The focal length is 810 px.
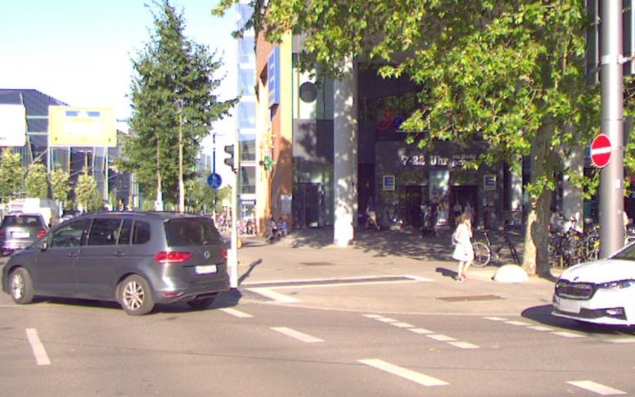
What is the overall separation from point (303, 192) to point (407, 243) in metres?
14.5

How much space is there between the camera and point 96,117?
46.9 metres

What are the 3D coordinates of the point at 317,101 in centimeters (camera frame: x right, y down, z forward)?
(3, -545, 4775)

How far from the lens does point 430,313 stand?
12974 mm

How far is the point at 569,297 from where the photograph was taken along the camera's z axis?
11.6 meters

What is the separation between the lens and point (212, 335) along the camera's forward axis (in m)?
9.98

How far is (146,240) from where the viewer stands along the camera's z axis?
501 inches

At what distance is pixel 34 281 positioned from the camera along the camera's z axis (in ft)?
46.0

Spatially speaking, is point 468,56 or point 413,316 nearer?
point 413,316

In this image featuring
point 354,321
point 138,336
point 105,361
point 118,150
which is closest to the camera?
point 105,361

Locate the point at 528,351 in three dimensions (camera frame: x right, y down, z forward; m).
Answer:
(2.34, 1.64, 9.04)

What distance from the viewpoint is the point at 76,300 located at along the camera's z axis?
14210mm

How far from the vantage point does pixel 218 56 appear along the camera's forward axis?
2550 cm

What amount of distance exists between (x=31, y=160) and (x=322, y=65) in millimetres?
54835

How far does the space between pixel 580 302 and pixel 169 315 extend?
590 cm

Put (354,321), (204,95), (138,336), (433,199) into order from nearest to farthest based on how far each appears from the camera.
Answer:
1. (138,336)
2. (354,321)
3. (204,95)
4. (433,199)

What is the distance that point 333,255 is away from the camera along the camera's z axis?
2607cm

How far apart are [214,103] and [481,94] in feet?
29.4

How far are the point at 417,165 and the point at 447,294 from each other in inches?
1156

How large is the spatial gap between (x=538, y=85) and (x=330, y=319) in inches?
349

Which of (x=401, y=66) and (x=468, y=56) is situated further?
(x=401, y=66)

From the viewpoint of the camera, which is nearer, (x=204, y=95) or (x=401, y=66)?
(x=401, y=66)

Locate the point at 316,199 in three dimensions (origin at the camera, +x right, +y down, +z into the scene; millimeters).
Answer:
(-93, 34, 52929)
